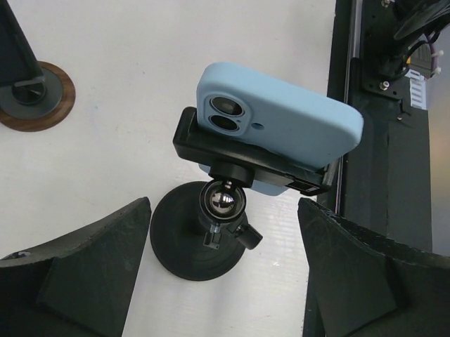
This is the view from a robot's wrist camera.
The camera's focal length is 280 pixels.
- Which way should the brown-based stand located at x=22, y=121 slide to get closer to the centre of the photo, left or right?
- right
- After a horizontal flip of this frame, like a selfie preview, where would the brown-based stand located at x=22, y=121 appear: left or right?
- right
